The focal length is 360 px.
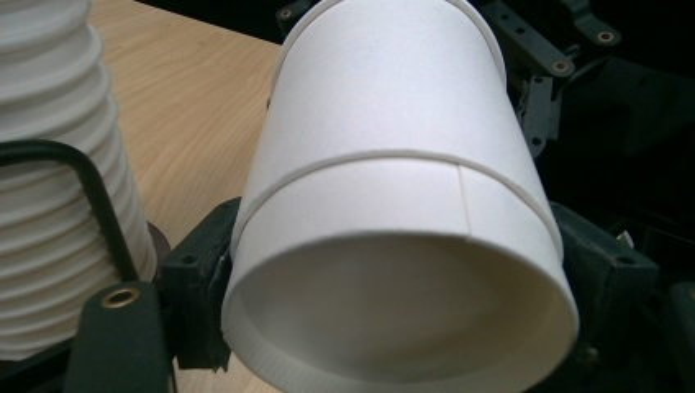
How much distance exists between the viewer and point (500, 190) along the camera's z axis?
0.06 meters

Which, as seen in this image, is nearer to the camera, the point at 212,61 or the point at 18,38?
the point at 18,38

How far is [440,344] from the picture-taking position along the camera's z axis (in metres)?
0.08

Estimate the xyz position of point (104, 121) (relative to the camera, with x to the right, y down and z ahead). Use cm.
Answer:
(-9.1, -2.8, 13.2)

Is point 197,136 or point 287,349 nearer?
point 287,349

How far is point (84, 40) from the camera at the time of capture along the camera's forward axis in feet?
0.38

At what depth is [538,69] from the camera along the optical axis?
0.13 meters

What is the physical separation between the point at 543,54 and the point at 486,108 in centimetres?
7.5

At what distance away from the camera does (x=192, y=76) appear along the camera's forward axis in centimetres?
39.7

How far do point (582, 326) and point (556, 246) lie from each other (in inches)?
0.75

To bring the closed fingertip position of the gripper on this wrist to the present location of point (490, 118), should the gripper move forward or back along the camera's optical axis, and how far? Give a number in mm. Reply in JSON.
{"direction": "back", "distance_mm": 41}

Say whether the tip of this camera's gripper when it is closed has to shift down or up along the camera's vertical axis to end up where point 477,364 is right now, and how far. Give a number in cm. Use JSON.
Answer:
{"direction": "down", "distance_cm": 3.1}

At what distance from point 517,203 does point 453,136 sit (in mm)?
16

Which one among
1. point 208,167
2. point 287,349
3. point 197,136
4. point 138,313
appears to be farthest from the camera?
point 197,136

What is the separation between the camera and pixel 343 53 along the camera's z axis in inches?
3.14

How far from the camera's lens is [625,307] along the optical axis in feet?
0.22

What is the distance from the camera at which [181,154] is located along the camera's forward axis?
0.985ft

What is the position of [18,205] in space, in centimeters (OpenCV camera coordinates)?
(-10.6, 0.3, 11.4)

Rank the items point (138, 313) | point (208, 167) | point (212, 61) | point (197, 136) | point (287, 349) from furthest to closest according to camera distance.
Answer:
1. point (212, 61)
2. point (197, 136)
3. point (208, 167)
4. point (287, 349)
5. point (138, 313)

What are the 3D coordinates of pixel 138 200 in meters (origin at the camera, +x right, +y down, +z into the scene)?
(-0.104, 0.002, 0.177)

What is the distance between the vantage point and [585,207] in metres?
0.37

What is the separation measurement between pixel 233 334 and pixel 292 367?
1.8 centimetres

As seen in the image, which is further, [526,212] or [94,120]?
[94,120]

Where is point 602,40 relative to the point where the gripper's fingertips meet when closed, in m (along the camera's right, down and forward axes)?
(0.082, -0.064, 0.013)

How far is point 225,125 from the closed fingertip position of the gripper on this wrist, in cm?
27.4

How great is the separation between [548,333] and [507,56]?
112 mm
